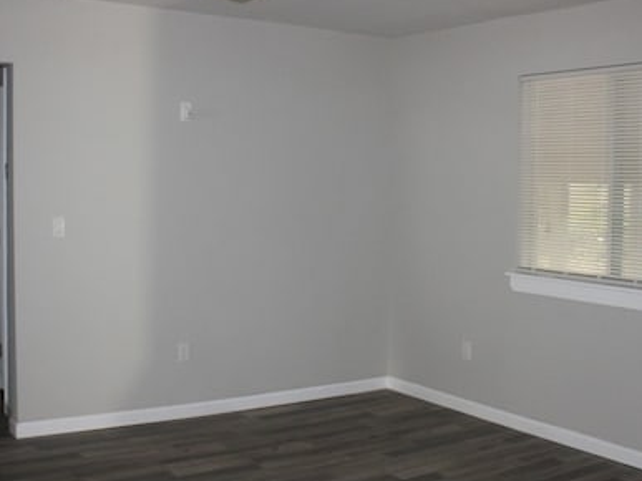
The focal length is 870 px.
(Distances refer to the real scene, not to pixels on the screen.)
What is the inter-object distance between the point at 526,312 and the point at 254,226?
1.80 metres

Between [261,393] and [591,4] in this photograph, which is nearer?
[591,4]

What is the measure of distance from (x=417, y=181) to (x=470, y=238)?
62 cm

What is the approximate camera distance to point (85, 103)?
198 inches

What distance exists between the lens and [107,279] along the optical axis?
17.0 feet

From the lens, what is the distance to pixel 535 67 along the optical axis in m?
5.20

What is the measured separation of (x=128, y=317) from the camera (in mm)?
5277

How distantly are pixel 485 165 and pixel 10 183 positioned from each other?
2.88 meters

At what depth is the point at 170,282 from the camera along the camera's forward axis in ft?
17.8

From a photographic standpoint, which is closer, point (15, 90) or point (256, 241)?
point (15, 90)

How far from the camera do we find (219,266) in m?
5.61

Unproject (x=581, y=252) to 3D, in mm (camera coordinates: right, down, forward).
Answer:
(1494, 70, 5066)

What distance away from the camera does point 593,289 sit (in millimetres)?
4937

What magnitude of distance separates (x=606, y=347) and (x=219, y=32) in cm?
298

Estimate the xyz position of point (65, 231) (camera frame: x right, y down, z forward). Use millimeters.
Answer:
(-1491, -53, 5044)

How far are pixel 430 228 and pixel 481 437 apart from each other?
4.79ft

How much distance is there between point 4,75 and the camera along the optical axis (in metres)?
5.01

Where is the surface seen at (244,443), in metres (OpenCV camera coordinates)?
(-0.44, 1.16, 5.02)

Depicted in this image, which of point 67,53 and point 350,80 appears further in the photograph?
point 350,80

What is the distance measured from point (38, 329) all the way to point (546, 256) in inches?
118

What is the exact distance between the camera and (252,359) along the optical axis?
578 centimetres
